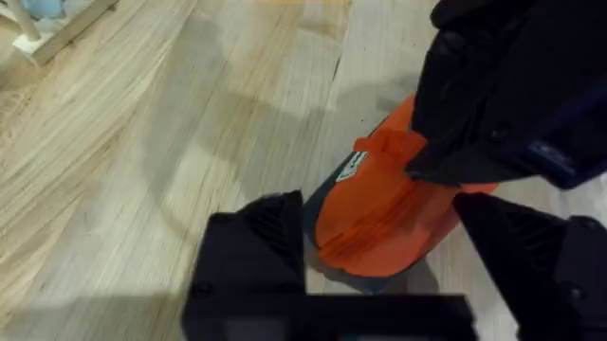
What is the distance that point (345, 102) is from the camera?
12.05 inches

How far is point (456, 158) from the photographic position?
0.413 feet

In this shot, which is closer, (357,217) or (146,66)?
(357,217)

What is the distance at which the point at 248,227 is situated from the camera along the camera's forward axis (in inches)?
6.68

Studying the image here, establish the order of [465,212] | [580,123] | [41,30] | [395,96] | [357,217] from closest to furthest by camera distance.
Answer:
[580,123] → [465,212] → [357,217] → [41,30] → [395,96]

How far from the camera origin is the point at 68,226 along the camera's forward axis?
210mm

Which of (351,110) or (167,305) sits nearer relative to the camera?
(167,305)

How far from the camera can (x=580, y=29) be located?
0.086m

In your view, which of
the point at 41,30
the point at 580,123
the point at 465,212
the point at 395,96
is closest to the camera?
the point at 580,123

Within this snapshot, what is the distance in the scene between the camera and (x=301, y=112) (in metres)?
0.289

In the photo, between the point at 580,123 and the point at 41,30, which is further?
the point at 41,30

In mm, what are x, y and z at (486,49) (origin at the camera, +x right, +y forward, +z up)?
(72, 134, 48)

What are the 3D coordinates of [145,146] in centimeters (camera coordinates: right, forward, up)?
(-10.9, 24.3, 2.0)

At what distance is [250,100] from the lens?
0.922ft

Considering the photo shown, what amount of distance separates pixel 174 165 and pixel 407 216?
159 mm

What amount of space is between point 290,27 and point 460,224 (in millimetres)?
232

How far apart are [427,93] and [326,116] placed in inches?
5.56

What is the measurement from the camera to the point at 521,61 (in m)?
0.100

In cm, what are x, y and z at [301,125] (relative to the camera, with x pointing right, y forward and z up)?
(0.0, 28.4, 4.0)

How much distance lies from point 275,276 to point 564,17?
0.128 meters

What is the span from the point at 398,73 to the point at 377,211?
8.04 inches

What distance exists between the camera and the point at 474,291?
0.863 ft

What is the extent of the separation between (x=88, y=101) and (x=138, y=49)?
0.194 feet
